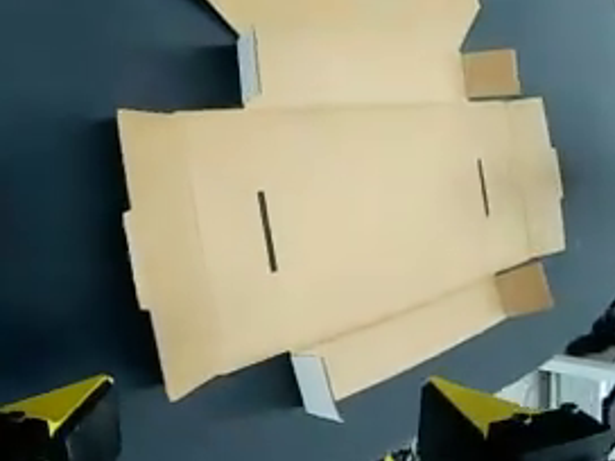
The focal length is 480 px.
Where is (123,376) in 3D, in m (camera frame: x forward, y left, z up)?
(0.217, 0.090, -0.073)

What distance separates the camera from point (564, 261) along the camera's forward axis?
43.0 centimetres

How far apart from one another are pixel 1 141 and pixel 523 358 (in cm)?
42.6

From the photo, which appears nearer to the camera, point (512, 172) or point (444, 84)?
point (444, 84)

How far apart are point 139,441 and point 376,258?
6.95 inches

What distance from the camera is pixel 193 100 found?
23.9 cm

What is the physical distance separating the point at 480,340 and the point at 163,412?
0.247m

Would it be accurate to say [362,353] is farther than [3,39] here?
Yes

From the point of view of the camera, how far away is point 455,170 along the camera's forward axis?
34.0cm

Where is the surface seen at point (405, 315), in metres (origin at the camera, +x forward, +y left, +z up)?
(0.310, -0.066, -0.056)

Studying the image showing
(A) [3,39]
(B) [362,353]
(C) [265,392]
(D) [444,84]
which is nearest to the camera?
(A) [3,39]

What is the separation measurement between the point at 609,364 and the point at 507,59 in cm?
149.5

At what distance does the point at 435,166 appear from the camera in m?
0.328

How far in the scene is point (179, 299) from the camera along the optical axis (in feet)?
0.711

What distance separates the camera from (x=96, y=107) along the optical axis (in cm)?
21.2

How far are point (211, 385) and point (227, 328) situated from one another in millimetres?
33

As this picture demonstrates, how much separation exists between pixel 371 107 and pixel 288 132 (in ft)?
0.218

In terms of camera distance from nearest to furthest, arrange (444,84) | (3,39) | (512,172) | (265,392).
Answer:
(3,39)
(265,392)
(444,84)
(512,172)

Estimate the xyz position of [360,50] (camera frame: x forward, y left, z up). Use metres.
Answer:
(0.296, -0.036, 0.117)

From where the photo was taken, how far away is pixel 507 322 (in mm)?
375

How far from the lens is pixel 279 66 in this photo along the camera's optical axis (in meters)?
0.264

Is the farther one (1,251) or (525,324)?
(525,324)

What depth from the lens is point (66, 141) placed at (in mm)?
205
